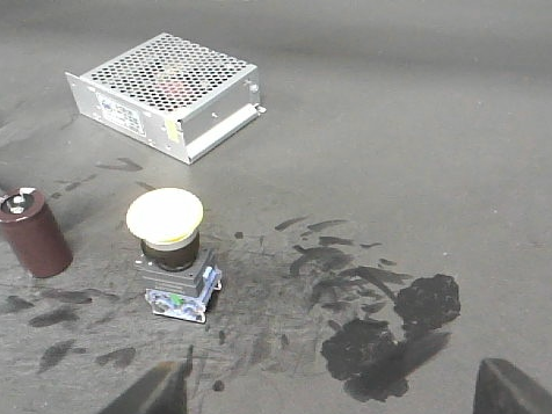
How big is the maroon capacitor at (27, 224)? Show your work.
True size ≈ 5.5 cm
Edges: (12, 193), (52, 275)
Size in pixels = √((52 - 12)² + (275 - 193)²) = 91 px
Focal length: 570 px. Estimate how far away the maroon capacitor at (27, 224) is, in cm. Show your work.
Distance = focal length × true size / size in pixels = 570 × 5.5 / 91 = 34.5 cm
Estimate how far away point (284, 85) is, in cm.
53.5
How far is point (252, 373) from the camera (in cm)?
32.0
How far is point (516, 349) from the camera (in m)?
0.333
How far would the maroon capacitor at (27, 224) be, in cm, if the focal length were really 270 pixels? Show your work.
Distance = focal length × true size / size in pixels = 270 × 5.5 / 91 = 16.3 cm
